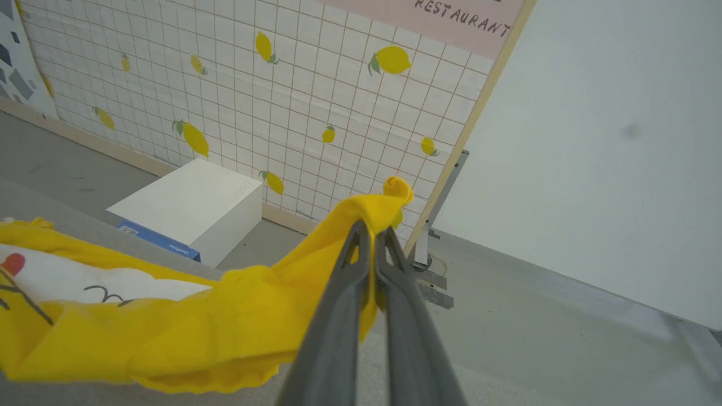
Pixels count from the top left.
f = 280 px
distance from camera to the surface at <642, 150>	0.679 meters
white box in frame	YES
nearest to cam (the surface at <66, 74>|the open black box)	not in frame
distance the surface at <545, 104> to the surface at <114, 133>	1.269 meters
lemon-patterned tiled wall (x, y)	<282, 96>
